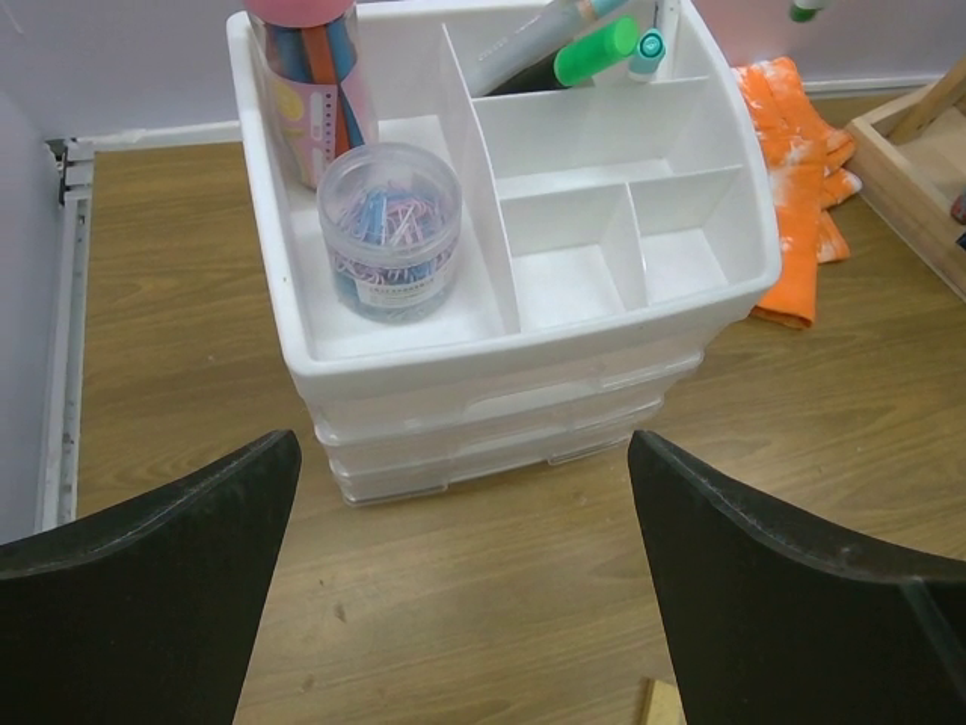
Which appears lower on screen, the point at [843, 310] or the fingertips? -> The fingertips
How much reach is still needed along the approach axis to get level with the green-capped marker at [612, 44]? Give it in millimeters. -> 188mm
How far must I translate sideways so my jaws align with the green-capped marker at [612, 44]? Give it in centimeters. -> Right by 6.0cm
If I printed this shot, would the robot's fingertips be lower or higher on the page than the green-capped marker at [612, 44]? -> Lower
